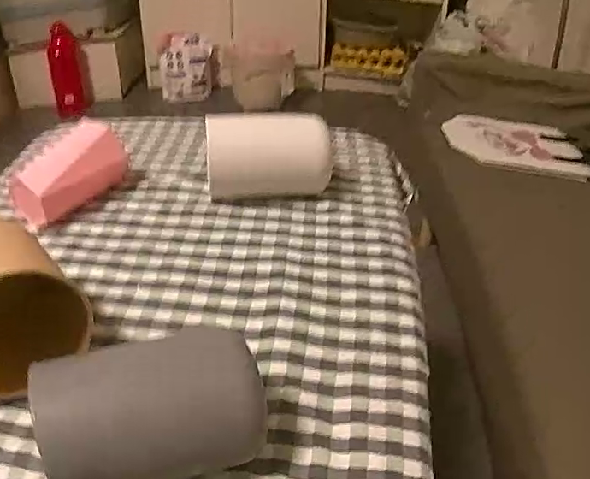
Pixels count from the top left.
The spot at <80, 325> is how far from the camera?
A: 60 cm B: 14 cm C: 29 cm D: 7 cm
C

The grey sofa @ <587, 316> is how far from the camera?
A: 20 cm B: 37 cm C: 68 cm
C

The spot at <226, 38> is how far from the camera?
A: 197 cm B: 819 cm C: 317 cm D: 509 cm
A

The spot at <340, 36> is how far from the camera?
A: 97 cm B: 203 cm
B

